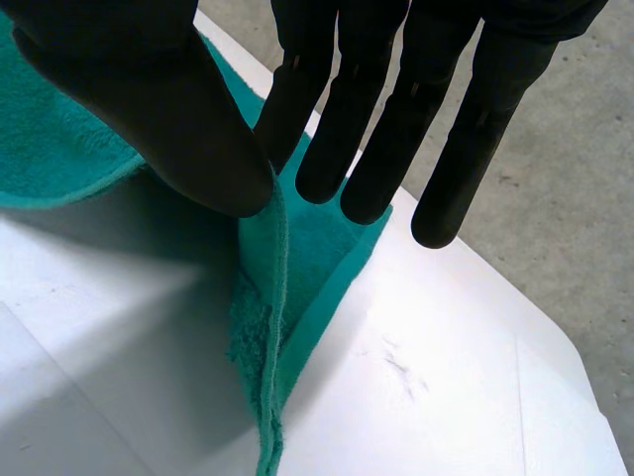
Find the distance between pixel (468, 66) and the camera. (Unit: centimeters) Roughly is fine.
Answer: 54 cm
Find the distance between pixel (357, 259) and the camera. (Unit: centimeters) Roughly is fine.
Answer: 32 cm
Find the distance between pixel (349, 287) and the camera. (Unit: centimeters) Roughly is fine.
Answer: 29 cm
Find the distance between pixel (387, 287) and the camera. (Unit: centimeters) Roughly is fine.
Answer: 33 cm
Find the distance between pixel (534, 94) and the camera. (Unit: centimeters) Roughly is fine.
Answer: 51 cm
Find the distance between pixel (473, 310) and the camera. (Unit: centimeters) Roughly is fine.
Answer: 40 cm
